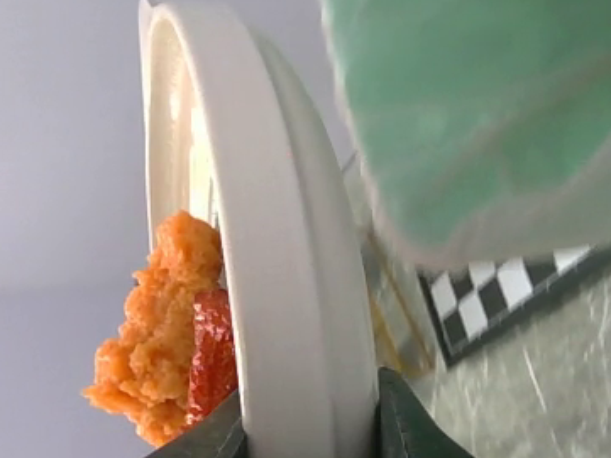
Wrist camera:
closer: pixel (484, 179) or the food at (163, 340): The food at (163, 340)
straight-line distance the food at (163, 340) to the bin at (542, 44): 24 centimetres
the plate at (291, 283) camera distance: 11 centimetres
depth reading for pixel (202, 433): 10 centimetres
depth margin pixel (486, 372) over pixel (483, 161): 35 centimetres
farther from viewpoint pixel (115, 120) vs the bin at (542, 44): Pixel (115, 120)
